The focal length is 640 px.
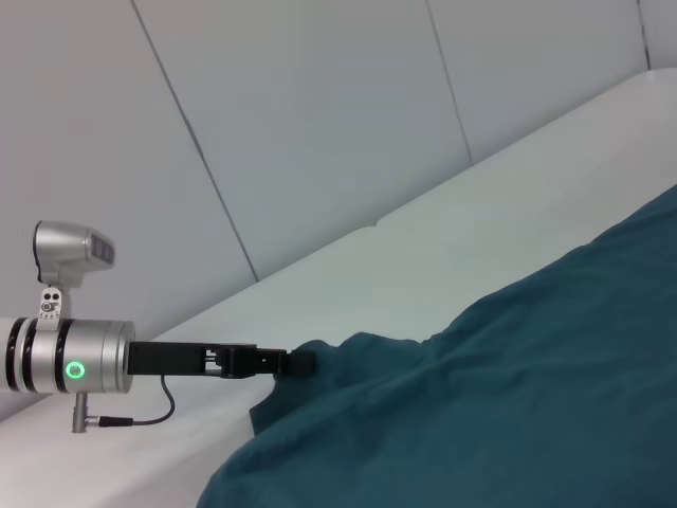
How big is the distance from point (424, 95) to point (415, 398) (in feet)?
1.934

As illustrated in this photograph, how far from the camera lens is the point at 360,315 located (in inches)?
25.83

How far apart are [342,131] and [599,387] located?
571mm

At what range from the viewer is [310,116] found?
2.876 feet

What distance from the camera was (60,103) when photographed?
29.06 inches

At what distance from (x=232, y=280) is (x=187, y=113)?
0.737 feet

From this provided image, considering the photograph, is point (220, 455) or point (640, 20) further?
point (640, 20)

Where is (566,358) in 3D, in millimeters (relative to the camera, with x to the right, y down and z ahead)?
(159, 72, 462)

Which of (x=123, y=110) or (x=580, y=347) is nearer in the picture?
(x=580, y=347)

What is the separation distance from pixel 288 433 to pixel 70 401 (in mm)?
376

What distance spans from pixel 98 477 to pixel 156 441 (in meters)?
0.054

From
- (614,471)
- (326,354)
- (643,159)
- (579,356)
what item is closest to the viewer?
(614,471)

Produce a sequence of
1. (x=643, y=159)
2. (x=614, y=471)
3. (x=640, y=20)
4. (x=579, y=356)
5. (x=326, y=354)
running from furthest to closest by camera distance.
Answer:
(x=640, y=20) → (x=643, y=159) → (x=326, y=354) → (x=579, y=356) → (x=614, y=471)

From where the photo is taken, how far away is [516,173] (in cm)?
87.8

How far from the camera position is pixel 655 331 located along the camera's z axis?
1.499ft

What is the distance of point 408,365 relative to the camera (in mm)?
524

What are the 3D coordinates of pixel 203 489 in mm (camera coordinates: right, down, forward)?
(-107, 177, 492)

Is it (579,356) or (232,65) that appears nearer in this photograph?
(579,356)

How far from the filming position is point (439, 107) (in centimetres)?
95.9

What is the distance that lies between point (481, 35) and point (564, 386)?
67.8cm

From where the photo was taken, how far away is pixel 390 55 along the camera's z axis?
90.9 cm

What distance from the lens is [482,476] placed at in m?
0.385

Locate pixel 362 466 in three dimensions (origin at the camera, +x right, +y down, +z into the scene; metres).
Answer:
(0.012, 0.139, 0.427)
